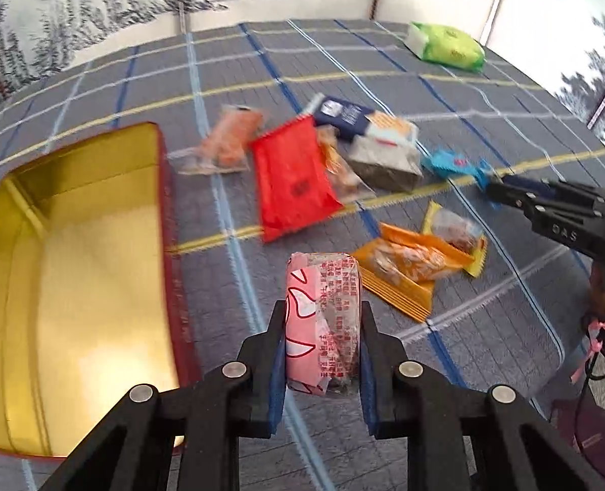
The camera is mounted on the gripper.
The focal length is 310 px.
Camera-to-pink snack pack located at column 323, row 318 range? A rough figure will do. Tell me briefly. Close to 10 cm.
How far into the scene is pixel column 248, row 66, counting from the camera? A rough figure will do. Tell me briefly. 38 cm from the camera.
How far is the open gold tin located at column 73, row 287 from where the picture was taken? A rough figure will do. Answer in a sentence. The camera is 19 cm from the open gold tin located at column 73, row 287.
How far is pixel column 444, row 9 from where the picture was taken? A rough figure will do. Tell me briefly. Around 68 cm.
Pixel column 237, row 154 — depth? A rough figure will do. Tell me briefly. Depth: 24 cm.
